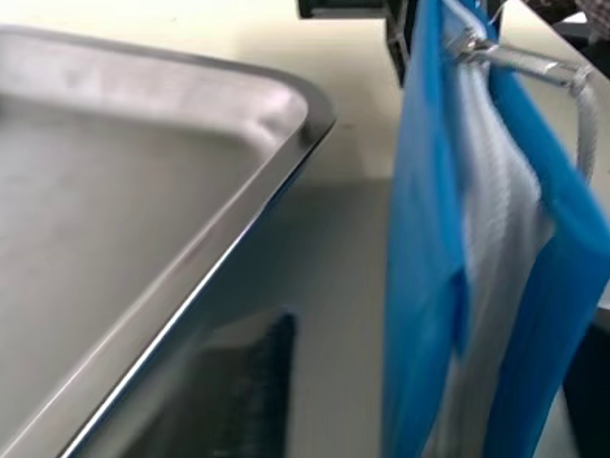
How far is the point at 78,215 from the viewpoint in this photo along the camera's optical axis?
223 mm

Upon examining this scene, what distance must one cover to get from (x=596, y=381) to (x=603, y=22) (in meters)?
0.743

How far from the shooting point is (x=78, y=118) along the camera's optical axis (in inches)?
11.30

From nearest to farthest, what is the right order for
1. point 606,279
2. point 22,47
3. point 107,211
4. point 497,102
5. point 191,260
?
1. point 606,279
2. point 497,102
3. point 191,260
4. point 107,211
5. point 22,47

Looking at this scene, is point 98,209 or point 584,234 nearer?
point 584,234

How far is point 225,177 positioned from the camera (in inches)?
9.54

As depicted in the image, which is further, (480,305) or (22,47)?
(22,47)

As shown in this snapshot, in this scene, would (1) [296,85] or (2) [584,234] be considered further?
(1) [296,85]

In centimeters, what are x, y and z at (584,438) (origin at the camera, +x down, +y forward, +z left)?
(2.9, 7.9, -3.8)

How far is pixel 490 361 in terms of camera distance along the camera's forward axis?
7.1 cm

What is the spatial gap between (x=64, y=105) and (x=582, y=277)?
0.279 m

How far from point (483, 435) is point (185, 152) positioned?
204 millimetres

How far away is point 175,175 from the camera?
246 millimetres

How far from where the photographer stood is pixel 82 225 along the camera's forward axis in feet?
0.715

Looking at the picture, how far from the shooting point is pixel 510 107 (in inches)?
3.44

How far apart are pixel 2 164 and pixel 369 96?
0.546 ft

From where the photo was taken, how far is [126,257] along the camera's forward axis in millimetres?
201

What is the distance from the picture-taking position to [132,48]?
0.277m

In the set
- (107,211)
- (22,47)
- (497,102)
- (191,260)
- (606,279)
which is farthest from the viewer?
(22,47)

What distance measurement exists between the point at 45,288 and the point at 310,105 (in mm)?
112

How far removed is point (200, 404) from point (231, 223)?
3.89 inches

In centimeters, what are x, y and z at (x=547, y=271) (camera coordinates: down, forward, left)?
(0.5, 6.4, -2.6)

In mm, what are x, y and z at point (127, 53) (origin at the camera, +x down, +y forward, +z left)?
(-75, 273, 76)
